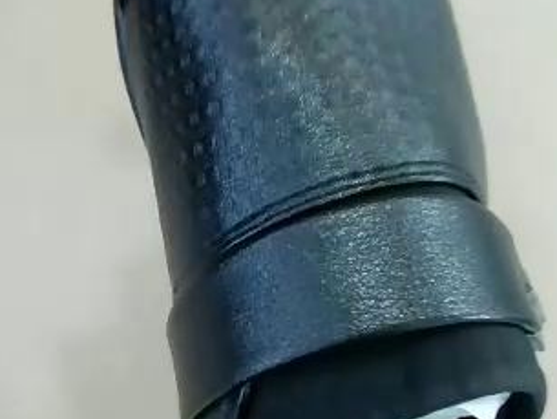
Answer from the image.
Prompt: For this image, is the point at (287, 297) less than 0.067 m away from the camera? Yes or no?
Response: No.

Prompt: Calculate the distance from the point at (130, 322) to the point at (287, 297). Reply in plain English.
Response: The vector from the point at (130, 322) to the point at (287, 297) has a length of 0.236 m.

Prompt: From the camera, how far is the point at (15, 110)? Reply in plain English.
Response: The range from the camera to the point at (15, 110) is 0.306 m.

Prompt: Could you estimate how much farther the point at (112, 235) is from the camera than the point at (189, 372)? Reply in plain English.
Response: Behind the point at (189, 372), at a greater camera distance, sits the point at (112, 235), by 0.208 m.

Prompt: Assess if the point at (130, 322) is at a larger distance from the camera than the point at (404, 119). Yes or no?
Response: Yes.

Prompt: Report the depth value at the point at (441, 377). Reply in plain English.
Response: The distance from the camera to the point at (441, 377) is 0.098 m.

Prompt: distance the point at (189, 372) and the point at (404, 119)
Reply in plain English.
Response: From the point at (189, 372) to the point at (404, 119) it is 0.058 m.

Prompt: How far from the point at (112, 235) is the point at (15, 110)? Reply in plain English.
Response: The point at (15, 110) and the point at (112, 235) sit about 0.079 m from each other.

